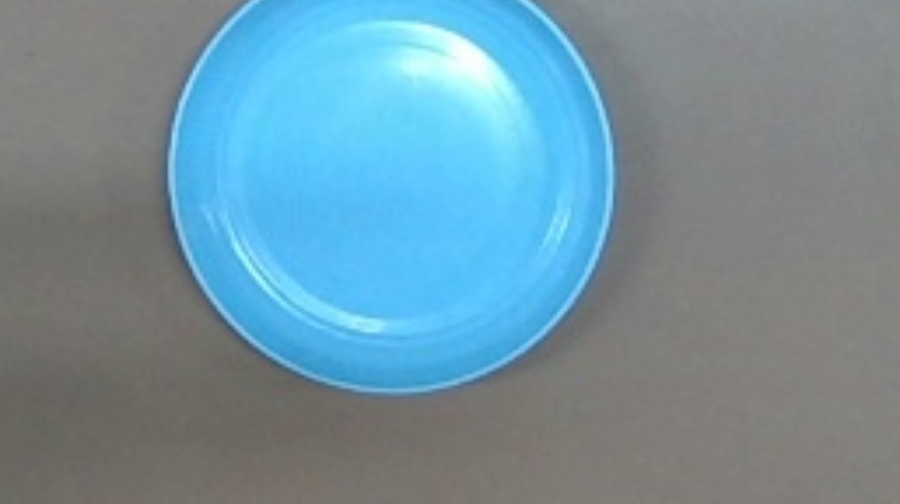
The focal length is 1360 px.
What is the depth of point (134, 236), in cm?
62.9
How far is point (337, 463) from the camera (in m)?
0.641
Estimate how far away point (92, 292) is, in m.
0.632
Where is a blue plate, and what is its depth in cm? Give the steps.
Location: (390, 169)
Opposite edges: (166, 173), (614, 173)
Size in pixels = 614 - 166 = 448 px
Real size ≈ 19.9 cm
Depth = focal length · real size / size in pixels = 1360 · 19.9 / 448 = 60.4 cm
